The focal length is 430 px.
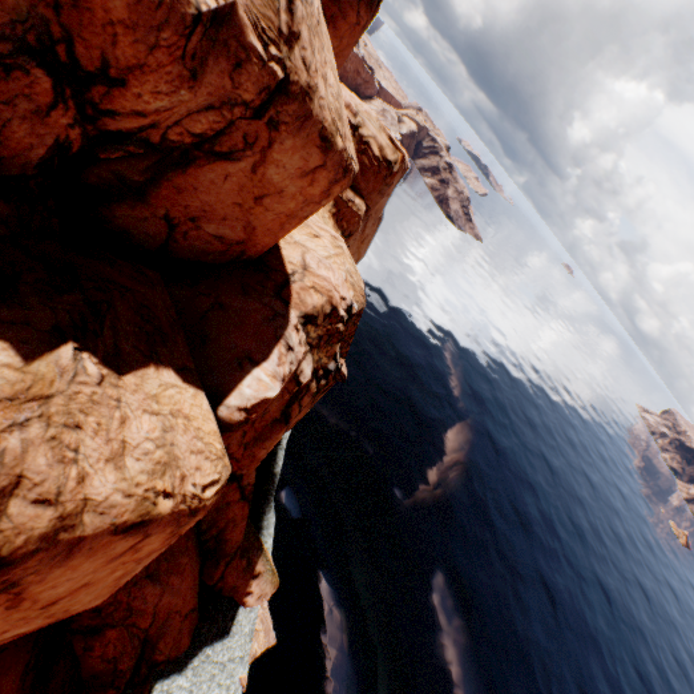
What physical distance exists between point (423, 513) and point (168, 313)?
39545 millimetres

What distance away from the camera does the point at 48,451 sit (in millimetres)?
10247

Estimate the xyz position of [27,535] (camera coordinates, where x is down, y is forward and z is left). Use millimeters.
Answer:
(4356, 9991, 7480)

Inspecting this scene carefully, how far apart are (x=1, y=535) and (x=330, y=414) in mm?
35331

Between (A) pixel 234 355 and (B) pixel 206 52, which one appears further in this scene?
(A) pixel 234 355

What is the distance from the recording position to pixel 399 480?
154ft

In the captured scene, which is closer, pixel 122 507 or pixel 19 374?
pixel 19 374

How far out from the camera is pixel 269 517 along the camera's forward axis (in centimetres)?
3286

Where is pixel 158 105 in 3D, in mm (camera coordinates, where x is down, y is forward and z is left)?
(-6740, 11233, 5249)

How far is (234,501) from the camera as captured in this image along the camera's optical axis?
2528 cm

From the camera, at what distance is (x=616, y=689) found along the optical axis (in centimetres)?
5762

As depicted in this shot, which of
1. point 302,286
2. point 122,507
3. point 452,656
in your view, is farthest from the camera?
point 452,656

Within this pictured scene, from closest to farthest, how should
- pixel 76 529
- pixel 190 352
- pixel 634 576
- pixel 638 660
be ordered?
pixel 76 529
pixel 190 352
pixel 638 660
pixel 634 576

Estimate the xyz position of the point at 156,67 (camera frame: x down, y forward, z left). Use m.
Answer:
(-7.27, 10.38, 4.95)

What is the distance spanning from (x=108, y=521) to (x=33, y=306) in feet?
20.2

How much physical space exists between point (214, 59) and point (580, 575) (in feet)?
262

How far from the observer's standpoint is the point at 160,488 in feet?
44.3

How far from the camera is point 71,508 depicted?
427 inches

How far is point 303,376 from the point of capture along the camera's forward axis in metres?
23.0

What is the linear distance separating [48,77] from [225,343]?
39.7ft

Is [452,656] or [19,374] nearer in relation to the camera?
[19,374]

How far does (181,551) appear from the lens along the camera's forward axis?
21.5 m

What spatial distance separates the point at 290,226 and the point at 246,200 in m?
3.45
